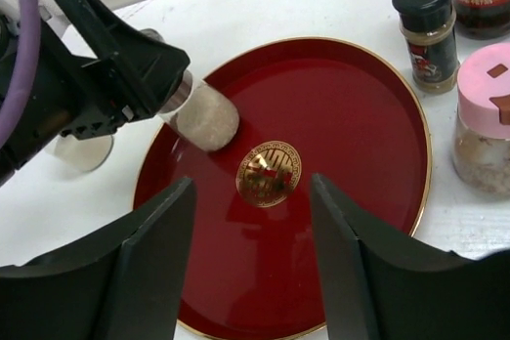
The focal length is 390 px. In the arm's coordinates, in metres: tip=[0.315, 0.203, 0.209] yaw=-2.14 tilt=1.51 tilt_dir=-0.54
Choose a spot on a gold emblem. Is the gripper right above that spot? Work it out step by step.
Gold emblem: pixel (270, 170)
Spot straight below the gripper: (373, 290)
Error right in the image ≈ -0.080 m
Error up in the image ≈ 0.121 m
Image right, in the arm's axes = (cos(yaw), sin(yaw)) = (cos(-2.14), sin(-2.14)) = (-0.539, -0.842)
Image up, in the arm's axes = (-sin(yaw), cos(yaw)) = (0.842, -0.539)
Move = error right × image right + error up × image up = -0.080 × (-0.539, -0.842) + 0.121 × (0.842, -0.539) = (0.145, 0.002) m
Target = tip + move = (0.315, 0.203) + (0.145, 0.002) = (0.460, 0.205) m
Distance to move = √(0.145² + 0.002²) = 0.145 m
Lined up (within 0.02 m)? 0.145 ≥ 0.02, so no
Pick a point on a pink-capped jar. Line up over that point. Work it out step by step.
Pink-capped jar: pixel (502, 136)
Spot straight below the gripper: (373, 290)
Error right in the image ≈ 0.106 m
Error up in the image ≈ 0.056 m
Image right, in the arm's axes = (cos(yaw), sin(yaw)) = (cos(-2.14), sin(-2.14)) = (-0.539, -0.842)
Image up, in the arm's axes = (-sin(yaw), cos(yaw)) = (0.842, -0.539)
Move = error right × image right + error up × image up = 0.106 × (-0.539, -0.842) + 0.056 × (0.842, -0.539) = (-0.010, -0.119) m
Target = tip + move = (0.315, 0.203) + (-0.010, -0.119) = (0.305, 0.084) m
Distance to move = √((-0.010)² + (-0.119)²) = 0.119 m
Already lined up (within 0.02 m)? 0.119 ≥ 0.02, so no
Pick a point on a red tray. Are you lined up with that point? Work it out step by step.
Red tray: pixel (324, 106)
Spot straight below the gripper: (373, 290)
Error right in the image ≈ -0.016 m
Error up in the image ≈ 0.176 m
Image right, in the arm's axes = (cos(yaw), sin(yaw)) = (cos(-2.14), sin(-2.14)) = (-0.539, -0.842)
Image up, in the arm's axes = (-sin(yaw), cos(yaw)) = (0.842, -0.539)
Move = error right × image right + error up × image up = -0.016 × (-0.539, -0.842) + 0.176 × (0.842, -0.539) = (0.157, -0.081) m
Target = tip + move = (0.315, 0.203) + (0.157, -0.081) = (0.472, 0.122) m
Distance to move = √(0.157² + (-0.081)²) = 0.177 m
Lined up (within 0.02 m)? 0.177 ≥ 0.02, so no
